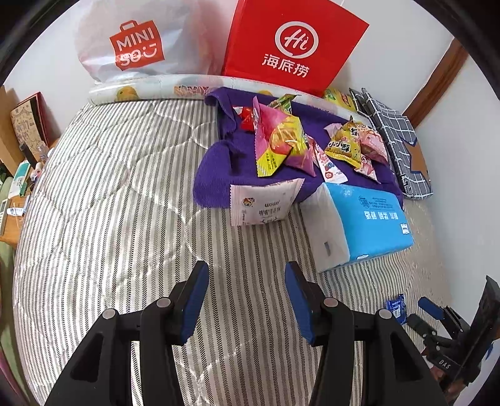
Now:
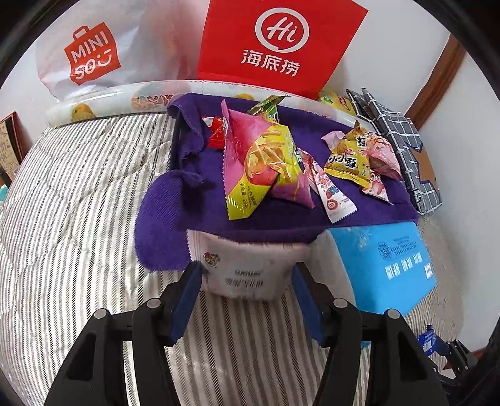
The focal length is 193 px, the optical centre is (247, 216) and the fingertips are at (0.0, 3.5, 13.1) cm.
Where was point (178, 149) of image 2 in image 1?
[221, 128]
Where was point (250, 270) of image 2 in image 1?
[273, 202]
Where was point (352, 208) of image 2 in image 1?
[344, 179]
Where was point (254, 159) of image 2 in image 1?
[276, 137]
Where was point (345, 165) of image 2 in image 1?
[341, 149]
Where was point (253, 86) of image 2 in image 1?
[270, 84]
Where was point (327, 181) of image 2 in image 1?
[325, 159]
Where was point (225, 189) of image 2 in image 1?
[256, 156]
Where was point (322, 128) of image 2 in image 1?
[326, 120]
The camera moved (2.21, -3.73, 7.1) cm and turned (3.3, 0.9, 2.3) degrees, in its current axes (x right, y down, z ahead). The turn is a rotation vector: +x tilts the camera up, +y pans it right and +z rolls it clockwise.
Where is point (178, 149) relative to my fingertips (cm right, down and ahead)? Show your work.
Same point in image 1: (221, 128)
Lens distortion: too large to triangulate
Depth by eye ≈ 16.1 cm
Right of the camera ≈ -6.3 cm
Down from the camera ≈ -6.2 cm
From the fingertips = (right, down, depth) − fingertips = (-6.3, -6.2, 16.1) − (0.0, 3.5, 13.1) = (-6.3, -9.7, 3.0) cm
Would the fingertips close on that exact spot? no
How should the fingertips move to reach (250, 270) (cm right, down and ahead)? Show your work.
Same point in image 1: (273, 202)
Lens distortion: small
Without the rotation = (273, 202) rotated by (-3.3, -0.9, -2.3) degrees = (269, 212)
Parallax in y = 212 − 270 = -58 px
Pixels from centre = 212 − 216 = -4 px
Depth = (focal length × move down − pixels from centre × move ahead) ÷ parallax = (193 × (-3.73) − (-4) × 7.1) ÷ (-58) = (-719.89 − (-28.4)) ÷ (-58) = -691.49 ÷ (-58) = 11.9 cm
Right of the camera = (x − centre x) × depth ÷ focal length = (250 − 247) × 11.9 ÷ 193 = 0.2 cm
Down from the camera = (y − centre y) × depth ÷ focal length = (270 − 216) × 11.9 ÷ 193 = 3.3 cm
From the fingertips = (right, down, depth) − fingertips = (0.2, 3.3, 11.9) − (0.0, 3.5, 13.1) = (0.2, -0.2, -1.2) cm
Would the fingertips close on that exact spot? yes
